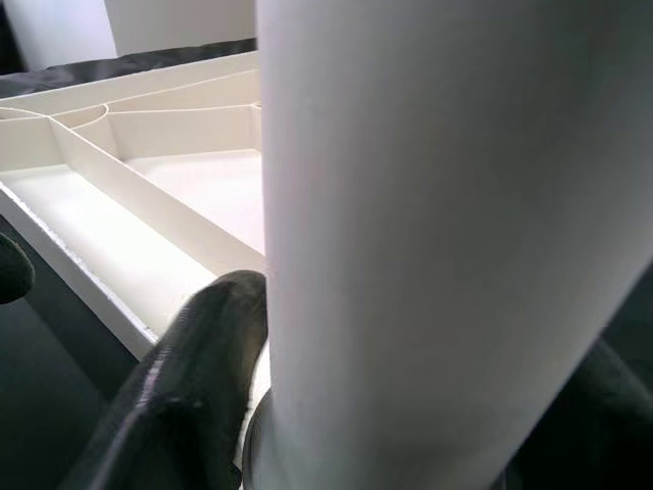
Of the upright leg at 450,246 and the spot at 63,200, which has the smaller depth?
the upright leg at 450,246
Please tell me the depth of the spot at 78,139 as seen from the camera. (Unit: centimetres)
approximately 23.1 cm
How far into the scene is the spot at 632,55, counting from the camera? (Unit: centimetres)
approximately 3.9 cm
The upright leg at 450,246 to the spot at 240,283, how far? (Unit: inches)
approximately 1.7 in
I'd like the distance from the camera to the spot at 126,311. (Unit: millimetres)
approximately 131 mm
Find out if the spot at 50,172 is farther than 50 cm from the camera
nope
